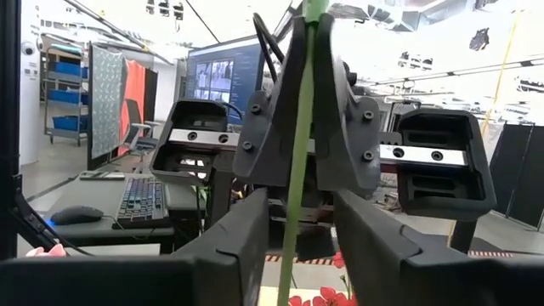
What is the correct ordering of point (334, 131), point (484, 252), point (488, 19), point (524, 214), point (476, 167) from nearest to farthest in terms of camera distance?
1. point (334, 131)
2. point (476, 167)
3. point (484, 252)
4. point (488, 19)
5. point (524, 214)

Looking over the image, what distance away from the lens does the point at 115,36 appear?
4.709 meters

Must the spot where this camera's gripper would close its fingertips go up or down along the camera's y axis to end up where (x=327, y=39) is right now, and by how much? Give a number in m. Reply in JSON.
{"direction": "up", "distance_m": 0.061}

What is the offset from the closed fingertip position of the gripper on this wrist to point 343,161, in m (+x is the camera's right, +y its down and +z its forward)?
(0.021, -0.015, 0.016)

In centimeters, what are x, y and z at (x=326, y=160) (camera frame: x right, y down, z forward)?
(2.4, 0.3, 12.7)

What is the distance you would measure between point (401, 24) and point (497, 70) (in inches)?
65.36

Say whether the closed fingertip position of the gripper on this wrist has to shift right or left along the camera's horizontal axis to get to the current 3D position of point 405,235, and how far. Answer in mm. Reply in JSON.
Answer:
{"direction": "right", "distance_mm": 22}

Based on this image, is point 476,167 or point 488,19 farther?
point 488,19

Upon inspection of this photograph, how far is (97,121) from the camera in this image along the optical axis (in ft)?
12.204

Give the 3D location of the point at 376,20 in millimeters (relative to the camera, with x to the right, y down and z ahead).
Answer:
(1535, -2030, 4144)

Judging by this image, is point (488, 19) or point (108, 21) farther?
point (108, 21)

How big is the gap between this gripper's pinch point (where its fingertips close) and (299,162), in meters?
0.017

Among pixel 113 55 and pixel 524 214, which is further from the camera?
pixel 524 214

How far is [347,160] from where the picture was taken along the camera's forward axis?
125 mm

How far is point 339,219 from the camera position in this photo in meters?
0.097

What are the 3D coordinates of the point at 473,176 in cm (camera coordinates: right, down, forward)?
(11.2, 1.3, 15.3)

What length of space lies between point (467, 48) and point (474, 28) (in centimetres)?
28.6

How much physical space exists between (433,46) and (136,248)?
5006 mm

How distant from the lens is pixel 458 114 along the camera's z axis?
0.527 ft

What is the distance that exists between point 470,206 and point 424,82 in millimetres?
5172

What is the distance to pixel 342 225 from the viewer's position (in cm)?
9.3

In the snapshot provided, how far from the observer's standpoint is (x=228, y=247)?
6.2 cm

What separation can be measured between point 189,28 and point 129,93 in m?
1.585

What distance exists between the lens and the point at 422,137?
0.170m

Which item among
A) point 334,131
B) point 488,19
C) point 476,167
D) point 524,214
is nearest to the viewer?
point 334,131

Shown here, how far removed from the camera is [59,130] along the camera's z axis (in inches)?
189.49

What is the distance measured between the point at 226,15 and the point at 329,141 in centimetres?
497.2
